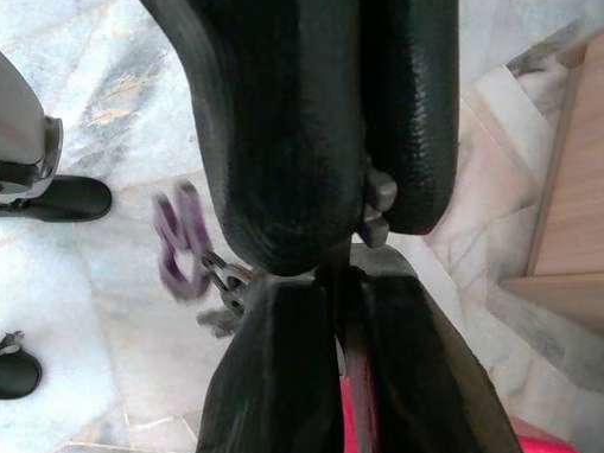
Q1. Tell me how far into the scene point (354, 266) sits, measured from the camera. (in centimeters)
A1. around 7.5 centimeters

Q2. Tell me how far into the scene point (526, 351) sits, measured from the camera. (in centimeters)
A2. around 91.9 centimeters

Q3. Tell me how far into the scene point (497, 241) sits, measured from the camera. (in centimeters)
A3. around 93.5 centimeters

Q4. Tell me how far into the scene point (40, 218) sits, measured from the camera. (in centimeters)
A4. around 67.4 centimeters

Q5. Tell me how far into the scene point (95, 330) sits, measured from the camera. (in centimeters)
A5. around 68.9 centimeters

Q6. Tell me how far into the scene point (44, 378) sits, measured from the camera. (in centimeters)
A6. around 66.2 centimeters

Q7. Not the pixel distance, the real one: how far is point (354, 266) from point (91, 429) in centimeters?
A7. around 72.3 centimeters

